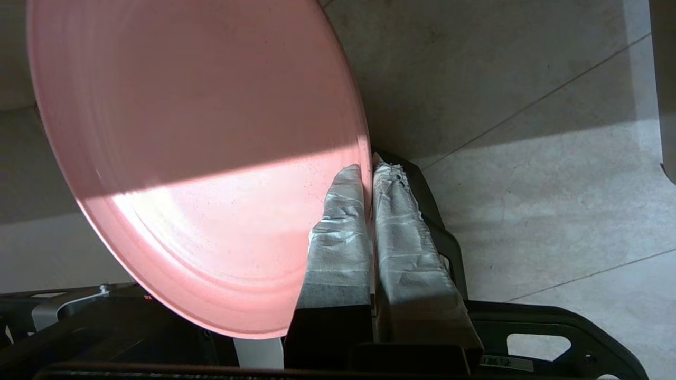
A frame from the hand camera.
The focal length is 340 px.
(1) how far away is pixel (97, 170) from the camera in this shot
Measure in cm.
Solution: 19.7 cm
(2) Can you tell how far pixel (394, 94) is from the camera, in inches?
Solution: 23.7 in
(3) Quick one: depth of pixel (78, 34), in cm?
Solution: 16.6 cm
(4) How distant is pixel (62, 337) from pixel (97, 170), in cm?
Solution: 23.2 cm
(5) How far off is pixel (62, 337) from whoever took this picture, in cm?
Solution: 32.2 cm
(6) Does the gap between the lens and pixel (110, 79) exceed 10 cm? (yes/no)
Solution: yes
